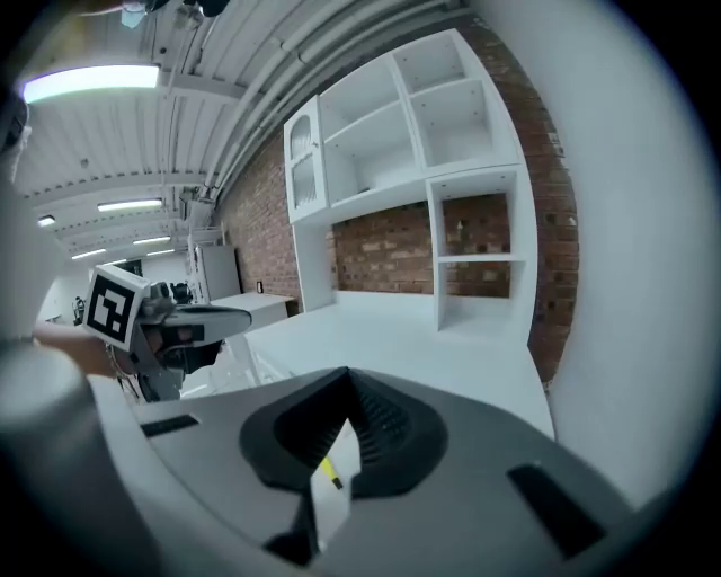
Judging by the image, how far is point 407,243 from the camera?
83.8 centimetres

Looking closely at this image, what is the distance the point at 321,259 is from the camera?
1.049 metres

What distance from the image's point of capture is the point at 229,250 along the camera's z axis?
2.203 meters

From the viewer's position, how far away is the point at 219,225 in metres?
2.759

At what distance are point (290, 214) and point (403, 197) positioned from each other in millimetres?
594

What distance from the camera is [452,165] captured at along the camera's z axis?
39.5 centimetres

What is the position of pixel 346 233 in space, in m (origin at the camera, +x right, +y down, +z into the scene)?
(-0.049, -0.345, 1.053)

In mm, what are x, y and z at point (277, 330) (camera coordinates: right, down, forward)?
(-344, 193, 717)

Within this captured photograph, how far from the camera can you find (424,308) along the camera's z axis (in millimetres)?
759

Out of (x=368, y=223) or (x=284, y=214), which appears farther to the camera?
(x=284, y=214)

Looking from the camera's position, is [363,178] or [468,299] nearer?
[468,299]

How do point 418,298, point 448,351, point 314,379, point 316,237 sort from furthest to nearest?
point 316,237, point 418,298, point 448,351, point 314,379

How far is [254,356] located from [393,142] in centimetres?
121.3

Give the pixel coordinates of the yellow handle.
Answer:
[329, 475]

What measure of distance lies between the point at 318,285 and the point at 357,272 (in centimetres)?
26.0

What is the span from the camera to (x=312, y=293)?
998mm

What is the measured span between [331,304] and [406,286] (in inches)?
18.64

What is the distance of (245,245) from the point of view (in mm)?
2055
